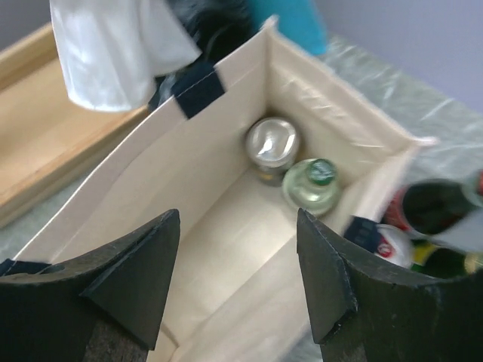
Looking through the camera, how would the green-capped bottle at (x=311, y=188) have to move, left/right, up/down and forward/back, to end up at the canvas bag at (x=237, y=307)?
79 millimetres left / 162 millimetres down / 87 millimetres forward
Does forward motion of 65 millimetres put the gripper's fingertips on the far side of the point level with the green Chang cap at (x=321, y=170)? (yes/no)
no
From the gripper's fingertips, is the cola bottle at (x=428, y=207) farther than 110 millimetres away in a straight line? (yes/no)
yes
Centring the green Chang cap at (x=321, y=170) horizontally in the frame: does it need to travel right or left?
left
